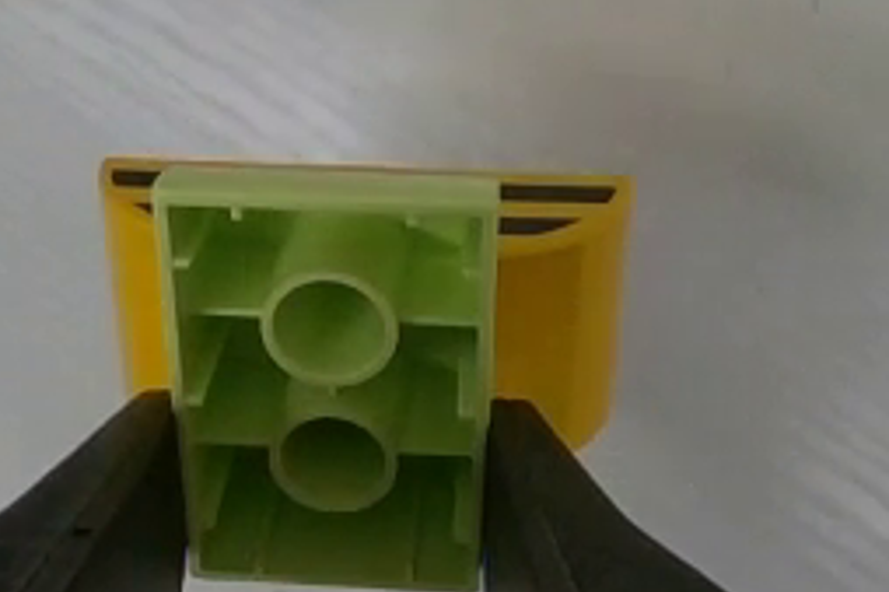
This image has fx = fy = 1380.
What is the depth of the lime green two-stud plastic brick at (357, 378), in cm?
13.5
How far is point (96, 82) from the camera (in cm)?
23.6
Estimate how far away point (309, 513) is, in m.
0.142
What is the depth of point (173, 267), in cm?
12.9
